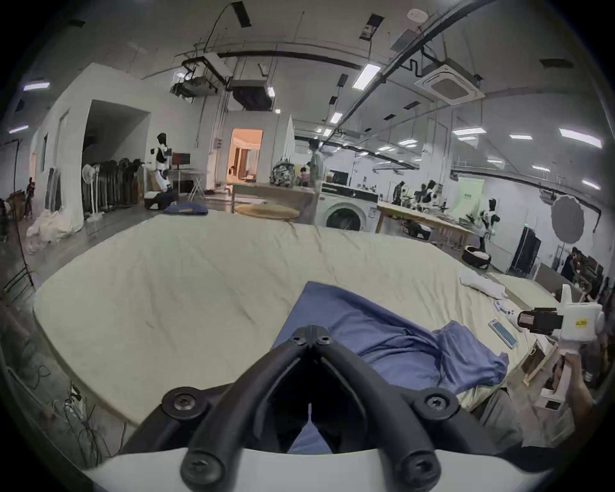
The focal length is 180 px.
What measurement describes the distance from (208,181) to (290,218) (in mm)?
5043

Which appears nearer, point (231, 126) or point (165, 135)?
point (165, 135)

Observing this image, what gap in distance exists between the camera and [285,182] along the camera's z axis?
5.759 feet

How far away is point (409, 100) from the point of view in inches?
203.63

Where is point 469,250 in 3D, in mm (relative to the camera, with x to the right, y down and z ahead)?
(3639, 76, 3055)

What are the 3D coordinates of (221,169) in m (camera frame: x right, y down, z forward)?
(-3.101, -2.760, 5.733)

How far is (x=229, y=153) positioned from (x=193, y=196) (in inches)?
97.63

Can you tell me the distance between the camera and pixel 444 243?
3975mm

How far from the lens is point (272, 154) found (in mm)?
5802

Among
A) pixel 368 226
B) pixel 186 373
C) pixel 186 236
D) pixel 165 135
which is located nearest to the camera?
pixel 186 373

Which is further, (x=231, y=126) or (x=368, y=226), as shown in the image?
(x=231, y=126)

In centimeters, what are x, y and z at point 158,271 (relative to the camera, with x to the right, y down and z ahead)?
(-44.0, 7.2, 41.6)

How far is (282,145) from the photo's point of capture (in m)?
5.75

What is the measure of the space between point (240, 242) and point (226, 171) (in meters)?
6.34

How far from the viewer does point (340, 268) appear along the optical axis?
2.193 feet

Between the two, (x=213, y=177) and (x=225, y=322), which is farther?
(x=213, y=177)

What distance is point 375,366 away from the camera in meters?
0.30

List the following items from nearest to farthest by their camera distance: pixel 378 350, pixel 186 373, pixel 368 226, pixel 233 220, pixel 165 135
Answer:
pixel 186 373
pixel 378 350
pixel 233 220
pixel 368 226
pixel 165 135

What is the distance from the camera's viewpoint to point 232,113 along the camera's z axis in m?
5.06

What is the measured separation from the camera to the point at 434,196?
12.265 feet

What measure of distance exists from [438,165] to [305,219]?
21.854 feet

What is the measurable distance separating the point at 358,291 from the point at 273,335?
31.1cm

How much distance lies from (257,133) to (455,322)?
7.10 m
